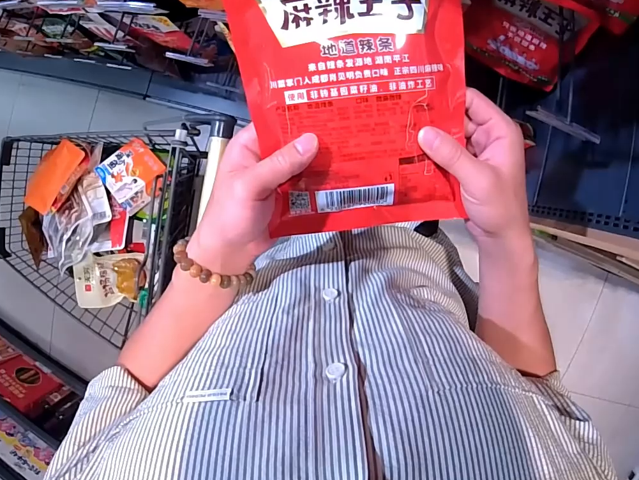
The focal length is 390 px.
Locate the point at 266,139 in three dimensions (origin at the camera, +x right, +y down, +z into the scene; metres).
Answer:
(-0.039, -0.076, 0.288)

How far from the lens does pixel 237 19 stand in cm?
24.7

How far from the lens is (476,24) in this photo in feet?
2.048

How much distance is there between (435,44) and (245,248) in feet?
0.728

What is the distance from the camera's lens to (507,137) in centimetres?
28.3

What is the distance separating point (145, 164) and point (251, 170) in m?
0.579

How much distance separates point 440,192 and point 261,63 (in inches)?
6.95

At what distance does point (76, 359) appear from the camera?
5.367 ft

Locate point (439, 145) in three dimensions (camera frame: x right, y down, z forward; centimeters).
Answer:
(9.3, -6.9, 28.4)

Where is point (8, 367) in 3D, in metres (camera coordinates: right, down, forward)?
(-1.471, 0.667, 1.399)

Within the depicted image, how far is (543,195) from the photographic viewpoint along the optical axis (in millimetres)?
693

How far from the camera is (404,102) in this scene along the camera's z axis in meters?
0.274

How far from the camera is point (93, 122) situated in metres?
1.471

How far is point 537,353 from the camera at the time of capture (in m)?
0.359

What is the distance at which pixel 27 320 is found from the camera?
168.3 centimetres

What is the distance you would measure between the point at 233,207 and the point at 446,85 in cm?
18.8

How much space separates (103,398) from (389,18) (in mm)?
400
